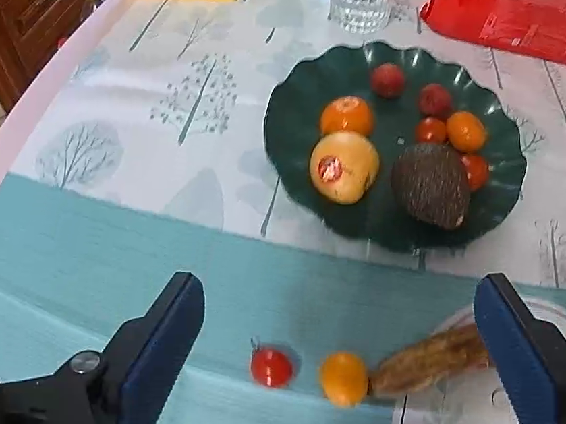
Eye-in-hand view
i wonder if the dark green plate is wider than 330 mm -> no
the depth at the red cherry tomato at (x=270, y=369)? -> 241 mm
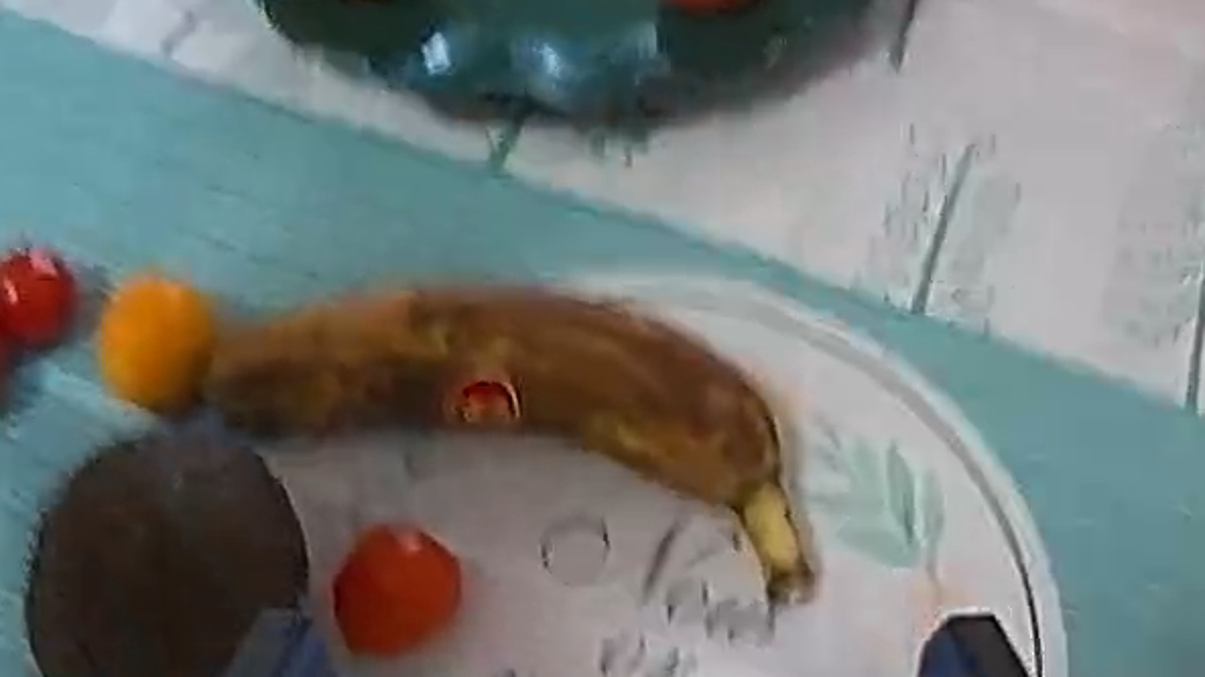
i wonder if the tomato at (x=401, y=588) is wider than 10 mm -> yes
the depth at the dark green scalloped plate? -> 391 mm
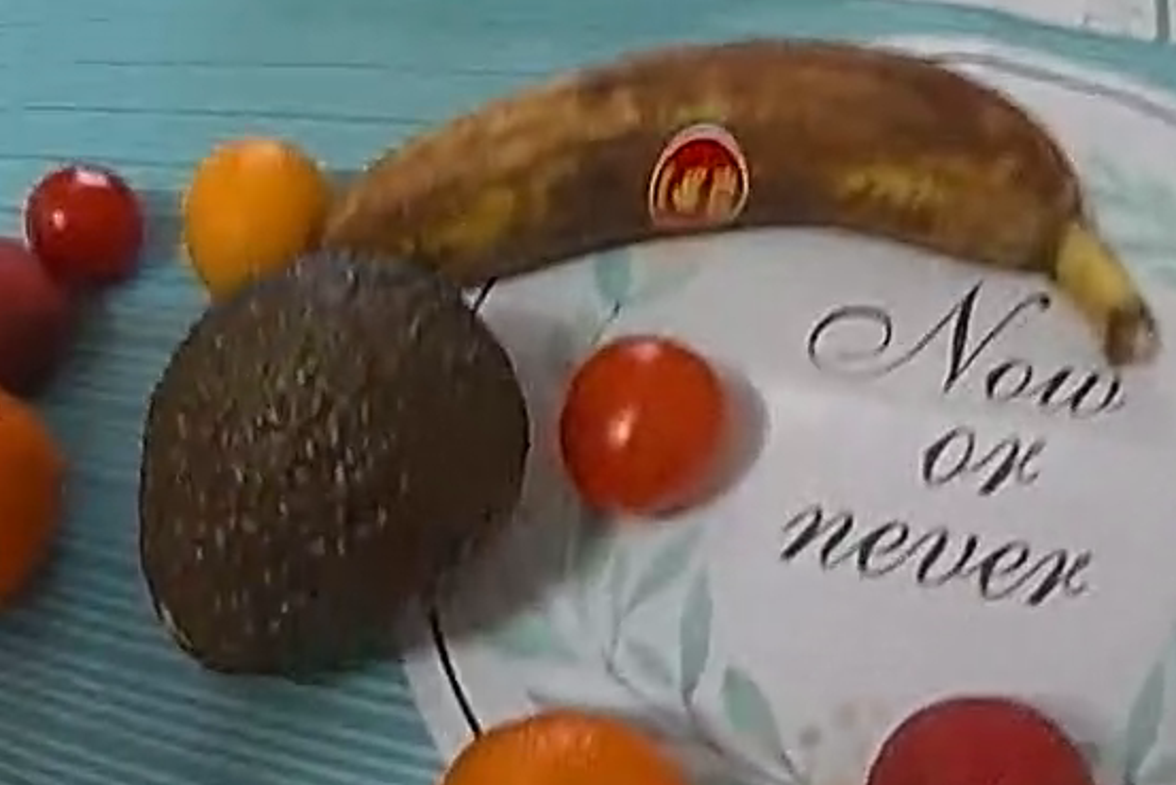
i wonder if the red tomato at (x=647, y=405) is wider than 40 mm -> no
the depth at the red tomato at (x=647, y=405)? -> 214 mm
